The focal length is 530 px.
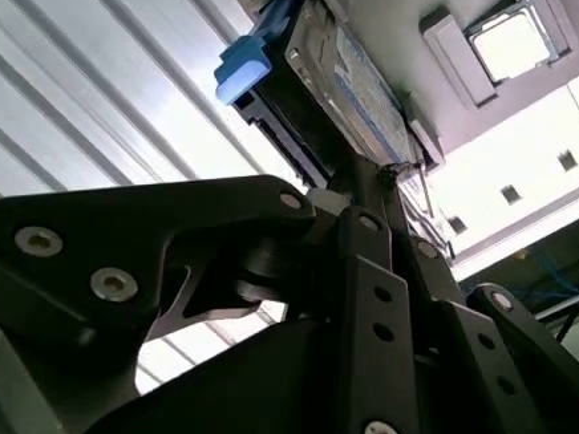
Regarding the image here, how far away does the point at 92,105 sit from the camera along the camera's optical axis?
0.325 m

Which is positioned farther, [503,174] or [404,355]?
[503,174]

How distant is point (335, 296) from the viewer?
94 millimetres

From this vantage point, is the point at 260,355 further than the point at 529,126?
No

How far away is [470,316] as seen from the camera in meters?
0.098

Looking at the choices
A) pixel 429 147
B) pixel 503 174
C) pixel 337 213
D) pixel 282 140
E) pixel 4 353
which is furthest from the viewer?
pixel 503 174

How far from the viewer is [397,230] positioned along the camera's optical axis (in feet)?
0.428

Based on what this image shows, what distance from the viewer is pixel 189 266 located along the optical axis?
99mm

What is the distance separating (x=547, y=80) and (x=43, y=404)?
297 mm

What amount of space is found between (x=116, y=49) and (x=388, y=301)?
0.267 meters

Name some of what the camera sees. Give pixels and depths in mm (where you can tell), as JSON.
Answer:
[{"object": "disk", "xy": [349, 73]}, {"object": "ribbed counter", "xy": [59, 56], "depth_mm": 312}]

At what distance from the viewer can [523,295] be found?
1.352m

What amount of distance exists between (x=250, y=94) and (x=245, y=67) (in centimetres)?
1.5

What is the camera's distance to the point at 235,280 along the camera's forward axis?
110 mm

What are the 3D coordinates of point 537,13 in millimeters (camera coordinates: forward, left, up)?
(259, -126, 103)

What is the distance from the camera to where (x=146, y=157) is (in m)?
0.341

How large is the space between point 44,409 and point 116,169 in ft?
0.966

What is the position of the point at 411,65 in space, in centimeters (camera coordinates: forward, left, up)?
(28.8, -6.8, 8.4)
